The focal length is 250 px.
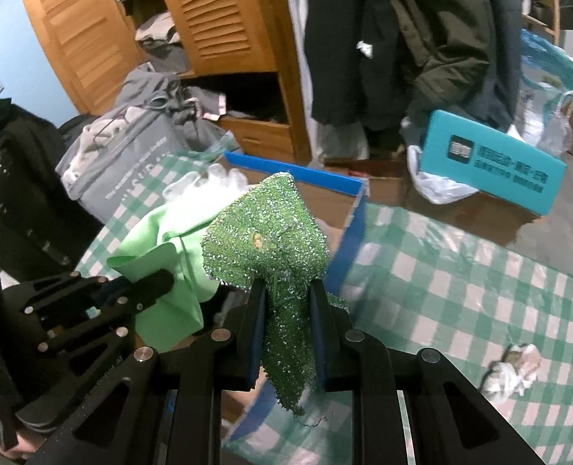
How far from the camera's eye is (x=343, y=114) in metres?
0.524

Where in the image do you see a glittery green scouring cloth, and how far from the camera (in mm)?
(269, 233), 121 mm

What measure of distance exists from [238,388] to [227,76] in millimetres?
1115

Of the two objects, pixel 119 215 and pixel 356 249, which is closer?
pixel 356 249

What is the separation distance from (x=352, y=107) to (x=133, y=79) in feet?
2.547

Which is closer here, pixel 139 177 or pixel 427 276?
pixel 427 276

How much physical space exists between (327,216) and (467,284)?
0.734 feet

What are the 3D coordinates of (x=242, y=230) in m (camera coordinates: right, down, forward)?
(-0.022, -0.001, 0.123)

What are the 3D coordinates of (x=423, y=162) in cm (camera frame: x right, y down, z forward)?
(27.6, -14.0, 44.3)

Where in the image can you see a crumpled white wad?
(511, 368)

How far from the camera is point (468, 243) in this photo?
0.292m

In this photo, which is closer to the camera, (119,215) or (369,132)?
(119,215)

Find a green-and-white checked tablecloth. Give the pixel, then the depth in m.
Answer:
(482, 287), 0.266 m

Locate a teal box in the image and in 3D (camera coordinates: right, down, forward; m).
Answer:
[491,164], at (0.397, -0.128, 0.359)

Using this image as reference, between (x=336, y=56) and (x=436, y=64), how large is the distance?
0.690 feet

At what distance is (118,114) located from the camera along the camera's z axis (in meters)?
0.505

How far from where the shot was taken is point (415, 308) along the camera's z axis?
0.908 feet

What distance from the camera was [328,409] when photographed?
0.227 m

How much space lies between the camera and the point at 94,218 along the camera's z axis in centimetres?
56.9

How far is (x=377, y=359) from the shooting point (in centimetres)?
6.3

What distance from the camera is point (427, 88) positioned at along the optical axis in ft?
1.169
